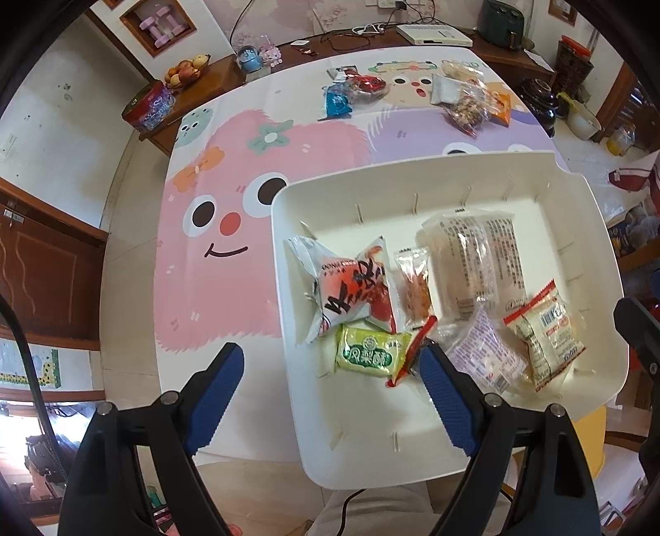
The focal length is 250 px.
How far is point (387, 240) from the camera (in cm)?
25.6
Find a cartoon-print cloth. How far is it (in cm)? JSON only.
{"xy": [231, 173], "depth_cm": 33.2}
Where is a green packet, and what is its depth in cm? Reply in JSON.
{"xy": [369, 353], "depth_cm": 22.1}
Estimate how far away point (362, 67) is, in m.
0.34
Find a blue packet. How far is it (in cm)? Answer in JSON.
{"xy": [336, 101], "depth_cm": 29.8}
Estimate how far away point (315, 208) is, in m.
0.23
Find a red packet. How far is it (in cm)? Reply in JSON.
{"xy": [369, 85], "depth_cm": 27.9}
